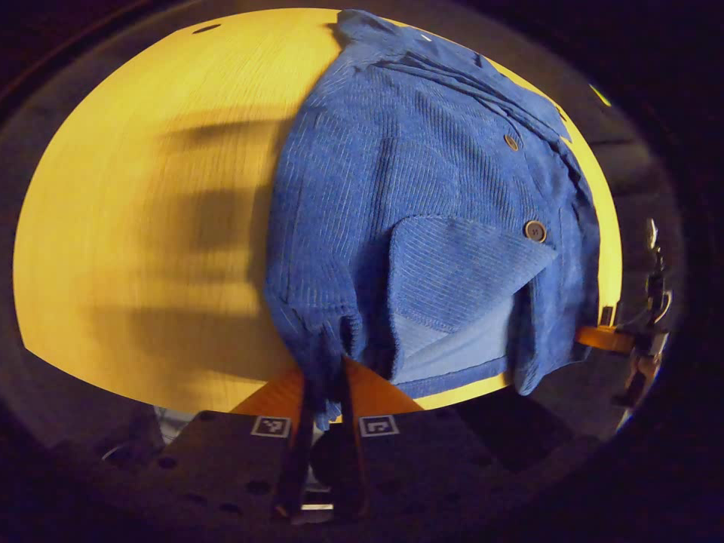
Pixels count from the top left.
### Which sits in front relative to the camera, point (387,437) or the blue corduroy garment at (421,197)?
point (387,437)

### How far does the camera sit from point (366,272)?
approx. 155 mm

### How far is point (372,283) from where the picture was taken?
approx. 156 mm

### distance from camera to point (298,301)?
approx. 133 mm

### distance camera point (420,215)
approx. 163 mm

